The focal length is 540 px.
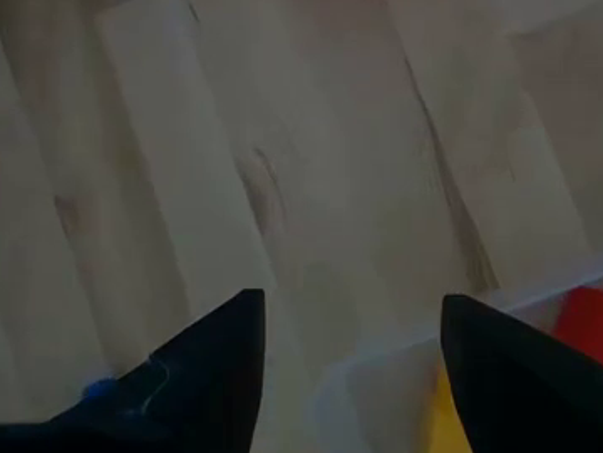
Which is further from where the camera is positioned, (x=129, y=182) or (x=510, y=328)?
(x=129, y=182)

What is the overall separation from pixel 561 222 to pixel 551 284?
2.8cm

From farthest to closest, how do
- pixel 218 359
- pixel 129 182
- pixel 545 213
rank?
pixel 129 182 > pixel 545 213 > pixel 218 359

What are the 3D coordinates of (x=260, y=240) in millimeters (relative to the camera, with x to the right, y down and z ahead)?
(-19, 7, 259)

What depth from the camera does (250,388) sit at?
0.09 m

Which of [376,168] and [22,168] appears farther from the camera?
[22,168]

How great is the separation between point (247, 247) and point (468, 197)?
105 millimetres

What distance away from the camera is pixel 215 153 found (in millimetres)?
261

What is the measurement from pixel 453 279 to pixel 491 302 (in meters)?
0.02

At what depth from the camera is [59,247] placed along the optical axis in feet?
0.89

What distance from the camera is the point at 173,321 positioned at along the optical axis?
0.868 feet

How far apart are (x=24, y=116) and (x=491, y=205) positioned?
0.23 meters

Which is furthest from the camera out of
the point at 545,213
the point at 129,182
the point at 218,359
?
the point at 129,182

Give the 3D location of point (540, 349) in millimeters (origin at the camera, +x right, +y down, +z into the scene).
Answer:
(34, 18, 78)

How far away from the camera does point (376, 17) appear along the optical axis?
25.2 centimetres

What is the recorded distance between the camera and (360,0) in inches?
9.96

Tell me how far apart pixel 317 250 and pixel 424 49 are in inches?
4.16

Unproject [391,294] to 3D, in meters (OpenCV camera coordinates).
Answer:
(0.042, 0.031, 0.252)

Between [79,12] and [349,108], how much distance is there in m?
0.14

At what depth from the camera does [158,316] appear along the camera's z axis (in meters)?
0.27

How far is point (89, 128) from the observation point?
0.27 m

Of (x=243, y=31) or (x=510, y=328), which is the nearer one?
(x=510, y=328)

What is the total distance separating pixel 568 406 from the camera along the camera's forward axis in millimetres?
64
